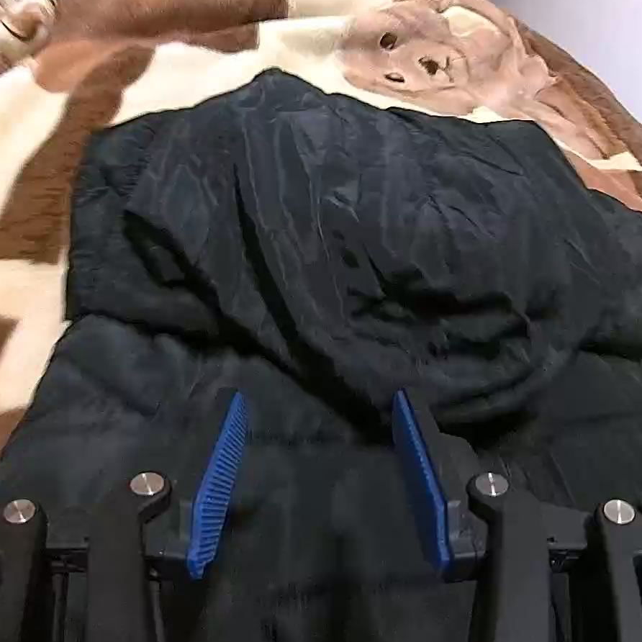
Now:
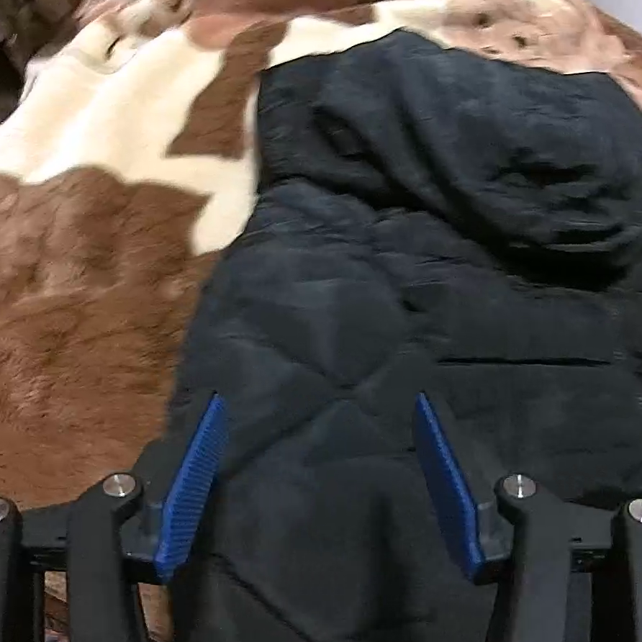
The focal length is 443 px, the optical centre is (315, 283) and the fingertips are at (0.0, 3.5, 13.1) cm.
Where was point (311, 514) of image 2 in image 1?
out of view
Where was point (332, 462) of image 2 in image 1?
out of view
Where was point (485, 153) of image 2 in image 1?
[353, 277]
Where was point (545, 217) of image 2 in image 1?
[430, 376]
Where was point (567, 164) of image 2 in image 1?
[470, 295]
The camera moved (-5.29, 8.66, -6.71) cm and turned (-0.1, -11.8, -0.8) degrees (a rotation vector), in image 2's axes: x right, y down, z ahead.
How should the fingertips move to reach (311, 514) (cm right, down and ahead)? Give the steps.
Match in image 1: out of view, so can't triangulate
Depth by eye ≈ 12.9 cm
Right of the camera ≈ -0.1 cm
Down from the camera ≈ 7.5 cm
Offset = (right, down, depth) - fingertips = (-0.1, 7.5, 12.9) - (0.0, 3.5, 13.1) = (-0.1, 4.0, -0.2) cm
Between the fingers? no
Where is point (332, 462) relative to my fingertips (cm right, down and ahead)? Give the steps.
Match in image 1: out of view, so can't triangulate
Depth by eye ≈ 14.6 cm
Right of the camera ≈ 0.6 cm
Down from the camera ≈ 6.3 cm
Offset = (right, down, depth) - fingertips = (0.6, 6.3, 14.6) - (0.0, 3.5, 13.1) = (0.6, 2.8, 1.5) cm
Between the fingers? no
